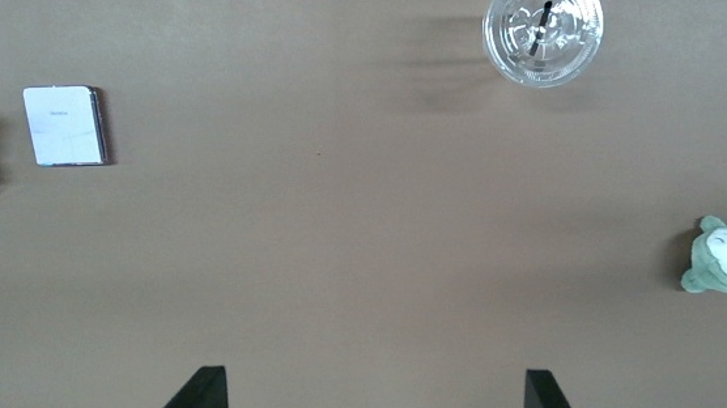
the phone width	8.1 centimeters
